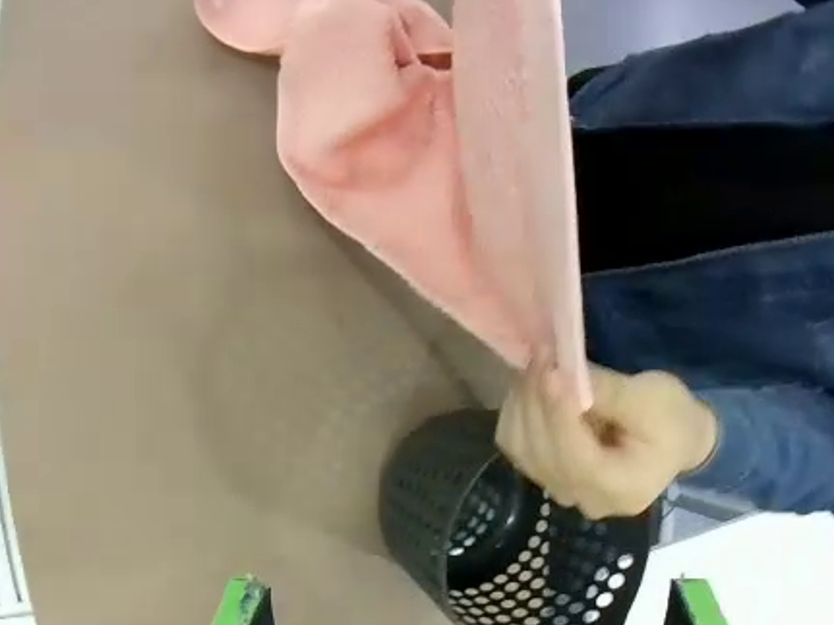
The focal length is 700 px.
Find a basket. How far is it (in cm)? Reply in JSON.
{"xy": [490, 546], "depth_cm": 80.5}
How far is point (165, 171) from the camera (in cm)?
58.2
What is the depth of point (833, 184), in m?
0.51
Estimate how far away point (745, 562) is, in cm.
108.9
